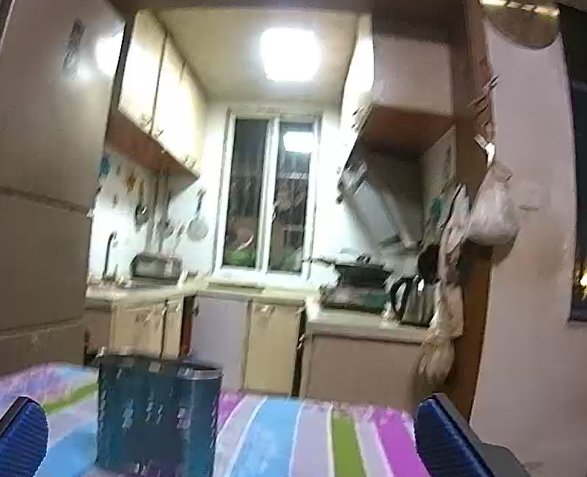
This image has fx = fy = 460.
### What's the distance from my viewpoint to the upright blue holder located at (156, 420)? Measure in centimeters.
Approximately 45.6 centimeters

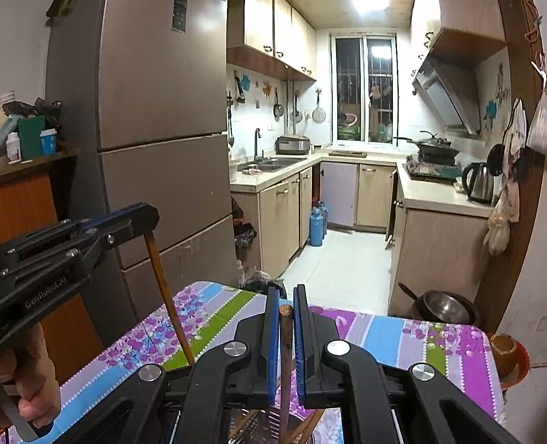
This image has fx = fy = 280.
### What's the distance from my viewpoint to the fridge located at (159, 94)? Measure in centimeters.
Approximately 74.0 centimeters

